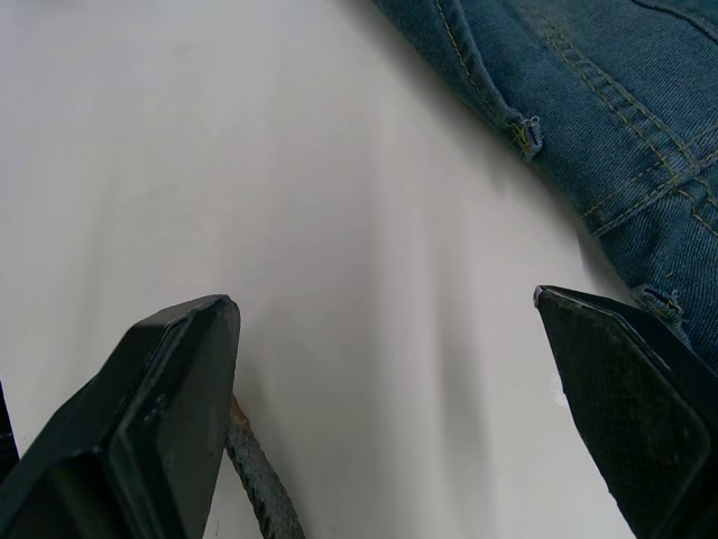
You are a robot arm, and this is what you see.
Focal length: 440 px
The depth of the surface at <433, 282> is 18.0 centimetres.
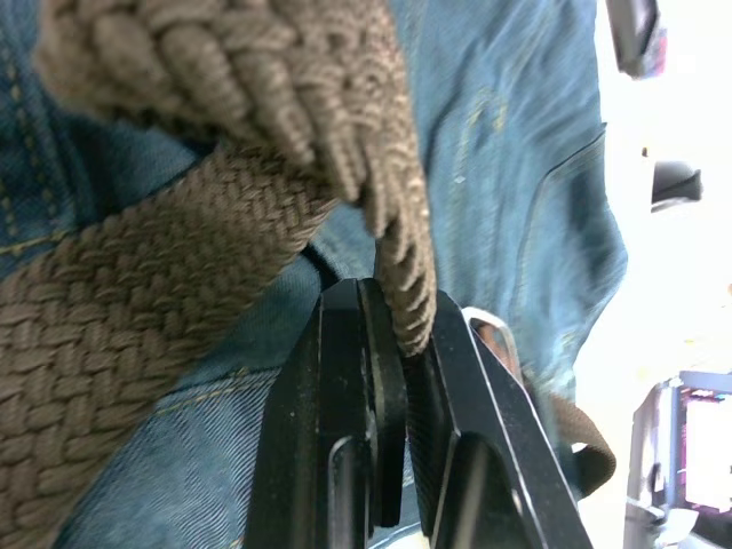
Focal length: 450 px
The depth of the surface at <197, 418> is 9.4 centimetres.
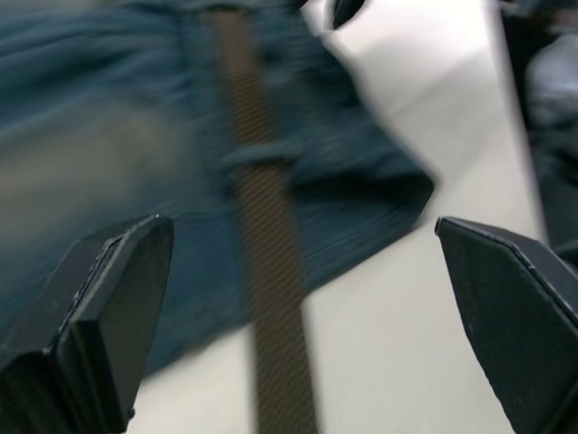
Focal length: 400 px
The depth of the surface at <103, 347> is 6.0 centimetres.
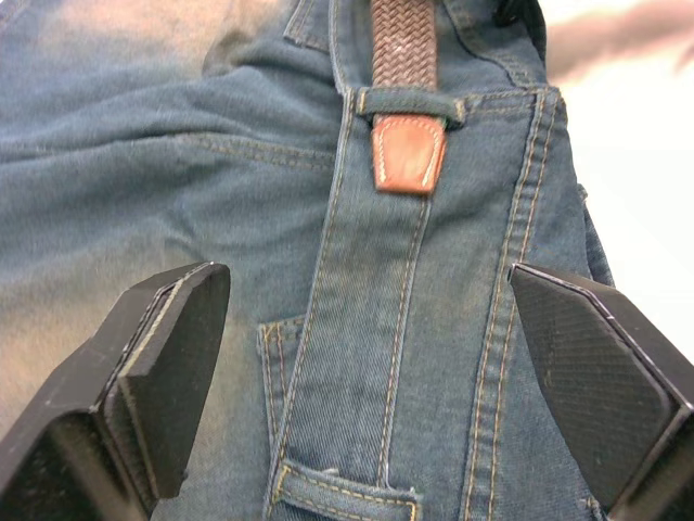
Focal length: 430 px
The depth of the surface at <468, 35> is 22.1 centimetres.
